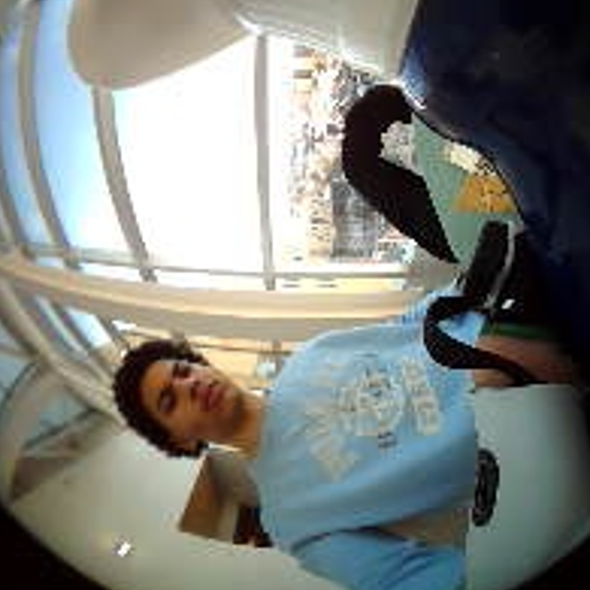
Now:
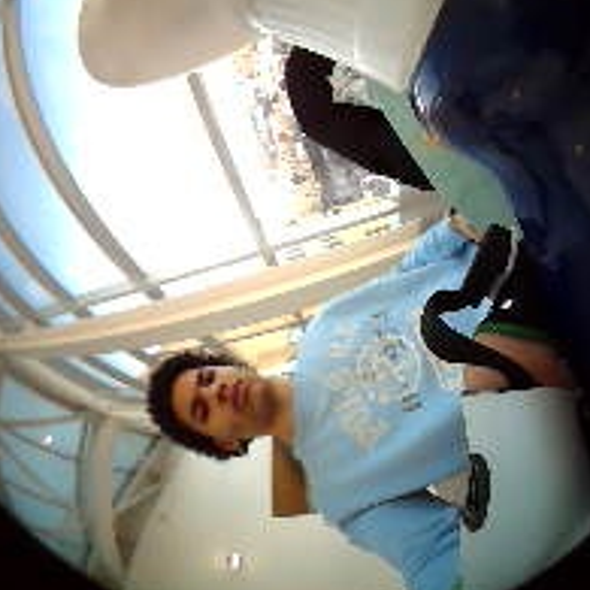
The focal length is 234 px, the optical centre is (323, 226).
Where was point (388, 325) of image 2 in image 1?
[378, 365]
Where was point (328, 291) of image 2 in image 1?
[315, 330]
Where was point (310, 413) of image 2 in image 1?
[278, 433]
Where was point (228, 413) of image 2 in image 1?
[195, 410]
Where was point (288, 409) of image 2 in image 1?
[257, 425]
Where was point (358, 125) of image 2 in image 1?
[395, 183]
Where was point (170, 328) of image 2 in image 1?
[148, 312]
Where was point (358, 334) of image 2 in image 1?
[346, 368]
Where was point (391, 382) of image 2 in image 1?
[370, 418]
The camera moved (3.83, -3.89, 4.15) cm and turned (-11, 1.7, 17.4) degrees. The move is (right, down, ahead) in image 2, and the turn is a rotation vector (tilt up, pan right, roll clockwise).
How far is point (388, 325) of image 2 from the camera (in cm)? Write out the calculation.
Same point in image 1: (378, 365)
Lens distortion: too large to triangulate
Depth by eye ≈ 43.3 cm
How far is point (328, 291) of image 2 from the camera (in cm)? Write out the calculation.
Same point in image 1: (315, 330)
Lens distortion: too large to triangulate
Depth by eye ≈ 160.4 cm
